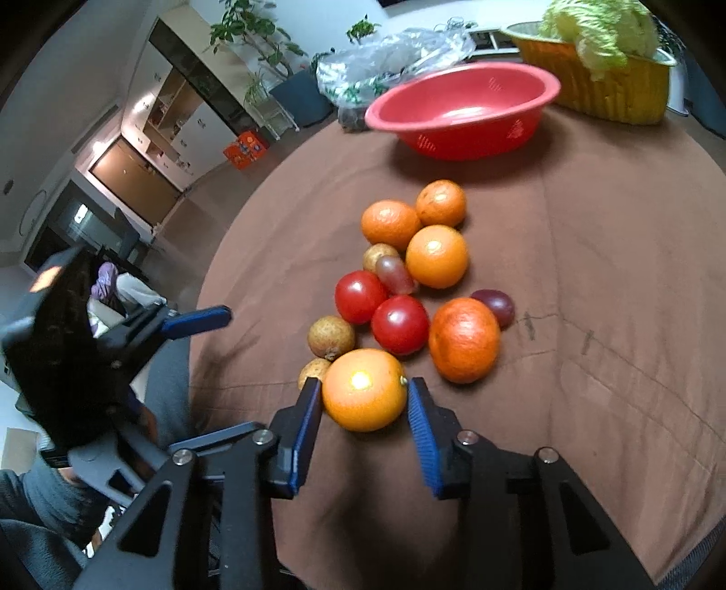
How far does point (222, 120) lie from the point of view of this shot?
2.384 meters
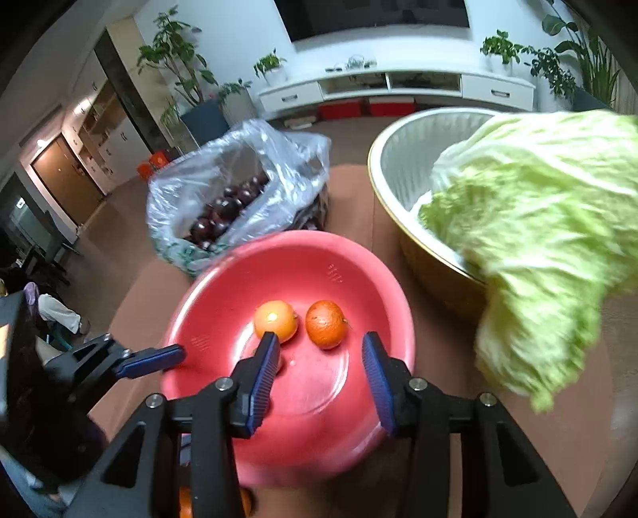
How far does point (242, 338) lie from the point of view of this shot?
0.223 meters
